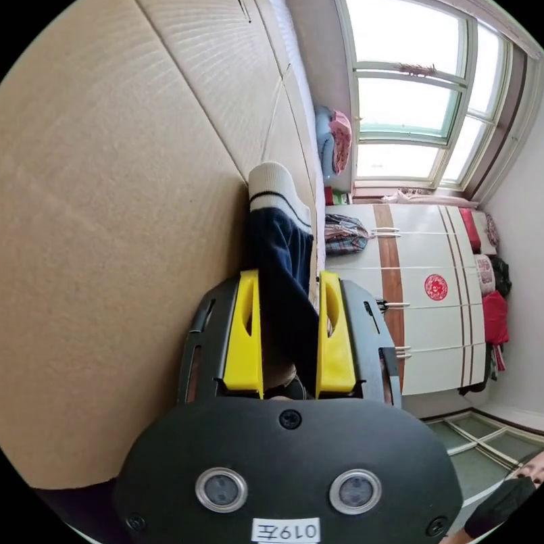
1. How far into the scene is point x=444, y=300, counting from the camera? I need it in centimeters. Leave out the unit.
180.2
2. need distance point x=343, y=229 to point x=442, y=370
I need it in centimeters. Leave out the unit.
222.4
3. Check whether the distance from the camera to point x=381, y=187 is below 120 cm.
No.
